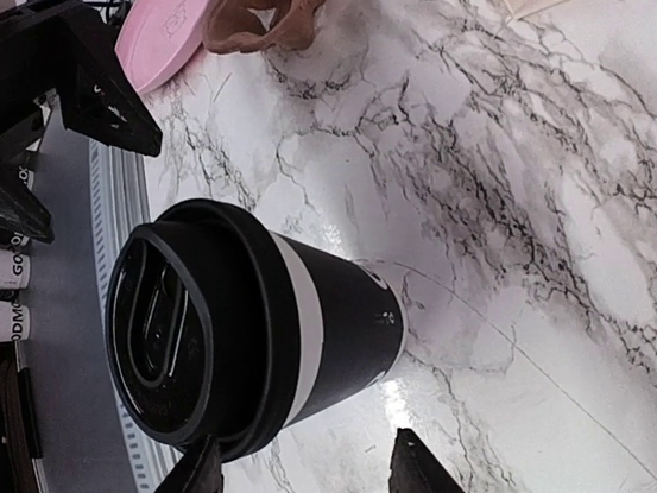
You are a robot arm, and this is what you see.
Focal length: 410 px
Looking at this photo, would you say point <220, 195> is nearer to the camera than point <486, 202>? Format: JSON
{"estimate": false}
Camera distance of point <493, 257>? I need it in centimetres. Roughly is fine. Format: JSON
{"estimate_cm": 18}
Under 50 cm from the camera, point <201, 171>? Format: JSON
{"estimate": true}
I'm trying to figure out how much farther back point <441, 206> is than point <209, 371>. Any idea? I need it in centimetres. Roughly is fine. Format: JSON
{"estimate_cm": 11}
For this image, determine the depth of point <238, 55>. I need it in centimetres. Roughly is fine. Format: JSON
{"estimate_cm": 31}
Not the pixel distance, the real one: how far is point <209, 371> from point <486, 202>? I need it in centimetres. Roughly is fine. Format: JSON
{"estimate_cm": 15}
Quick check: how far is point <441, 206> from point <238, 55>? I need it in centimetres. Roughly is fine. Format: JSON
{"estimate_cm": 22}
